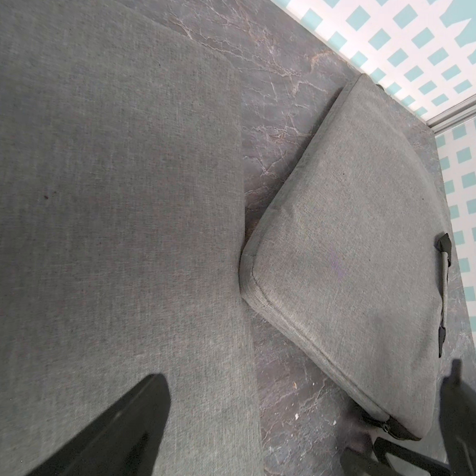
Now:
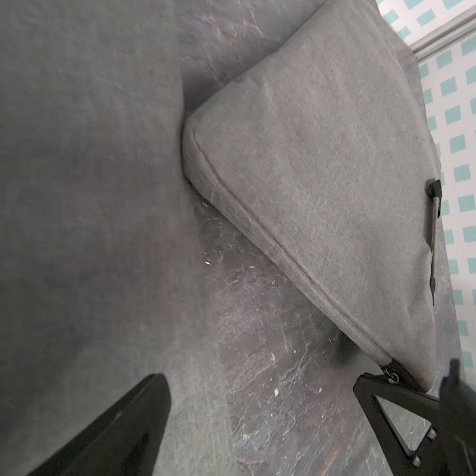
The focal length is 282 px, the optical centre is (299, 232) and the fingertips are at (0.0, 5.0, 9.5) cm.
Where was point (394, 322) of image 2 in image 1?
[394, 382]
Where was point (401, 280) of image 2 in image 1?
[407, 338]
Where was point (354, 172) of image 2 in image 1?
[367, 252]
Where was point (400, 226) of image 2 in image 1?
[410, 286]
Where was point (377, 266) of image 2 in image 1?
[385, 331]
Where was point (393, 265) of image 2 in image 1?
[402, 325]
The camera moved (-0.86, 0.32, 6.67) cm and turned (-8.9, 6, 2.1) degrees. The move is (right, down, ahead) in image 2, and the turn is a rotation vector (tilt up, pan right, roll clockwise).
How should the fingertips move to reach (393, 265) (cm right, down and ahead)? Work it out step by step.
In image 1: (402, 325)
Lens distortion: small
Without the rotation = (402, 325) rotated by (8.9, -6, -2.1) degrees = (369, 273)
Parallax in x = 369 - 393 = -24 px
Pixels from centre = 369 - 299 = 70 px
Depth = (focal length · move right - pixels from centre · move ahead) / parallax = (282 · (-0.86) - 70 · 6.67) / (-24) = (-242.52 - 466.9) / (-24) = -709.42 / (-24) = 29.6 cm
Right of the camera ≈ 9.9 cm
Down from the camera ≈ 3.2 cm
From the fingertips = (right, down, depth) - fingertips = (9.9, 3.2, 29.6) - (0.0, 5.0, 9.5) = (9.9, -1.8, 20.1) cm
Between the fingers? no
